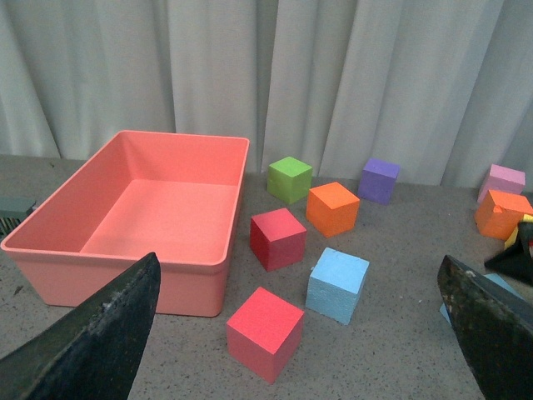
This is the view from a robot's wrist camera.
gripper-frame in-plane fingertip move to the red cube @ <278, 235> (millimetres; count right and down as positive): [7, 198]
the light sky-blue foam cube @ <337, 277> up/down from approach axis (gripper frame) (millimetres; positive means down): 206
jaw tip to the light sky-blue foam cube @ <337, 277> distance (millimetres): 312
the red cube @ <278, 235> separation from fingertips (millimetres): 357
